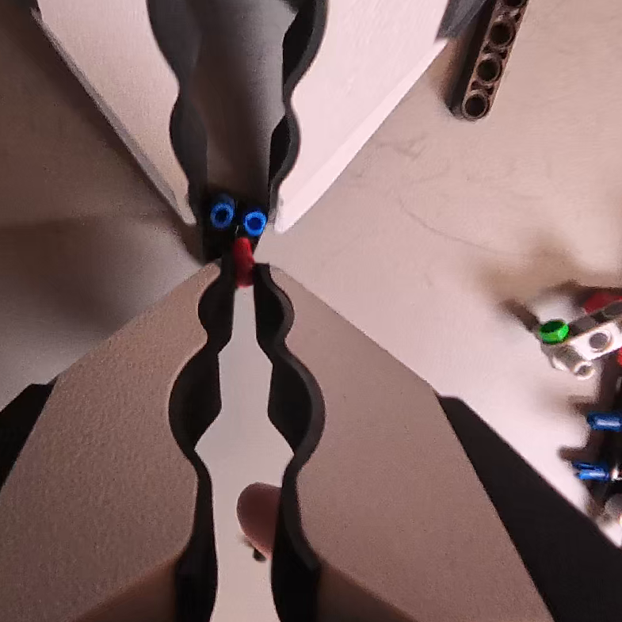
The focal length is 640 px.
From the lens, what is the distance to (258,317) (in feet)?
0.424

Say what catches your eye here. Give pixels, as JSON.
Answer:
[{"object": "small red pin", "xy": [242, 254]}]

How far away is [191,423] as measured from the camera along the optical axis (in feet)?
0.313

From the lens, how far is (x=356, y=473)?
8.2 centimetres

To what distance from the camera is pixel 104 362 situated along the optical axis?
9.8cm

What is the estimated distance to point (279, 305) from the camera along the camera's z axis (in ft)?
0.385
